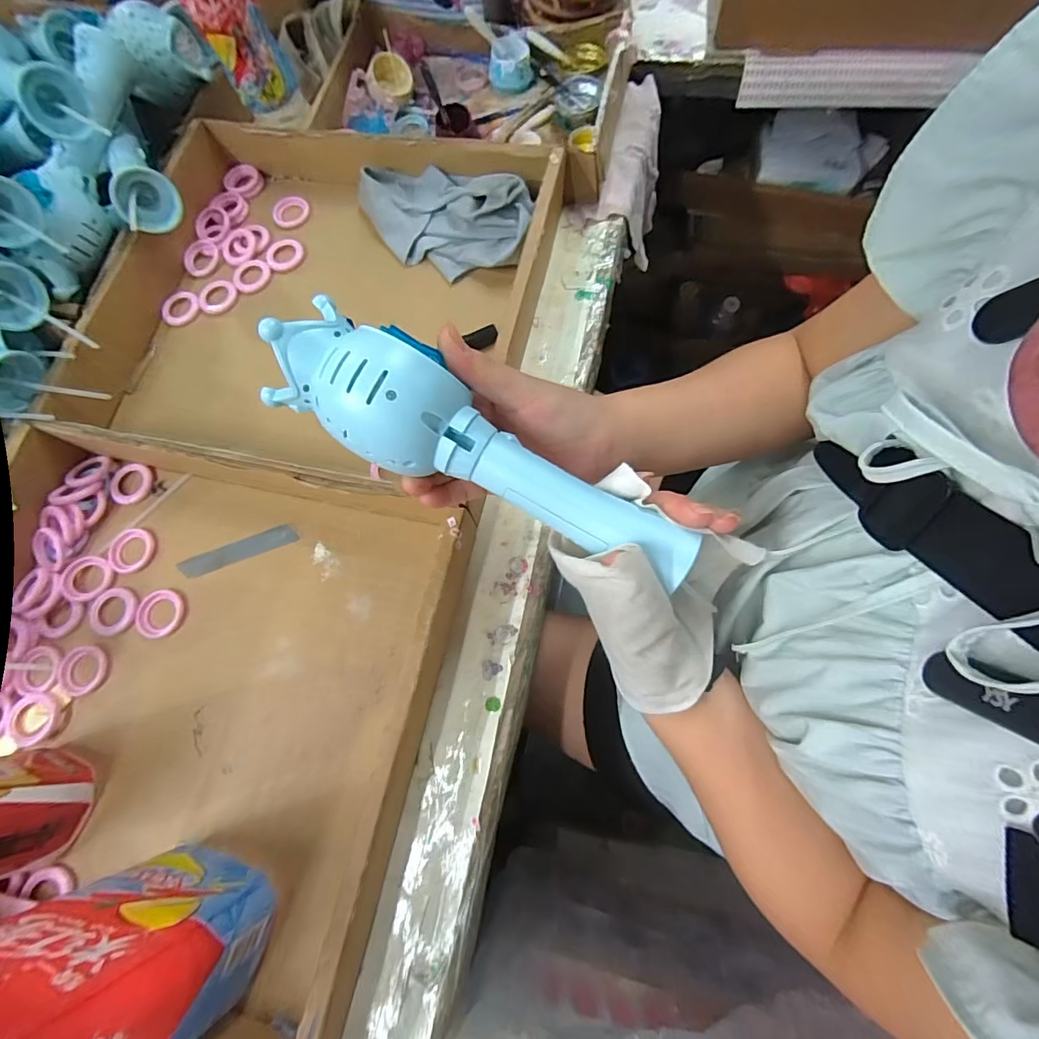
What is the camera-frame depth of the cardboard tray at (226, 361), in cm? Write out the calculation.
Edge pixels: (82, 313), (535, 313)
Real span parallel to the image plane: about 41.4 cm
Span in the image = 535 - 82 = 453 px
Focal length: about 490 px
Distance = focal length * real span / span in the image = 490 * 41.4 / 453 = 44.8 cm
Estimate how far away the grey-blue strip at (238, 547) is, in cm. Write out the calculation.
Edge pixels: (180, 572), (296, 530)
Real span parallel to the image plane: about 10.1 cm
Span in the image = sqrt((296 - 180)^2 + (572 - 530)^2) = 123 px
Distance = focal length * real span / span in the image = 490 * 10.1 / 123 = 40.2 cm
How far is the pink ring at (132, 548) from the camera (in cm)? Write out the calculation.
Edge pixels: (107, 552), (156, 551)
Real span parallel to the image plane: about 4.0 cm
Span in the image = sqrt((156 - 107)^2 + (552 - 551)^2) = 49 px
Distance = focal length * real span / span in the image = 490 * 4.0 / 49 = 40.0 cm
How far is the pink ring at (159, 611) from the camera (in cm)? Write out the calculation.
Edge pixels: (135, 614), (185, 614)
Real span parallel to the image plane: about 4.0 cm
Span in the image = 185 - 135 = 50 px
Distance = focal length * real span / span in the image = 490 * 4.0 / 50 = 39.2 cm
